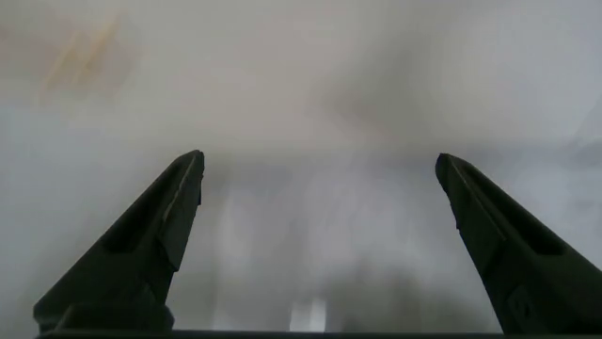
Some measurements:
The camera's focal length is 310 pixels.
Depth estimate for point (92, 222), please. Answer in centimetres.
Its depth is about 67.7 cm.
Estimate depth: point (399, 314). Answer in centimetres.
About 64.9 cm from the camera.
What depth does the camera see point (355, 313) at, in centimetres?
Somewhere near 70.9 cm.
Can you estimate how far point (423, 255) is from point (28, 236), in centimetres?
~77.6 cm
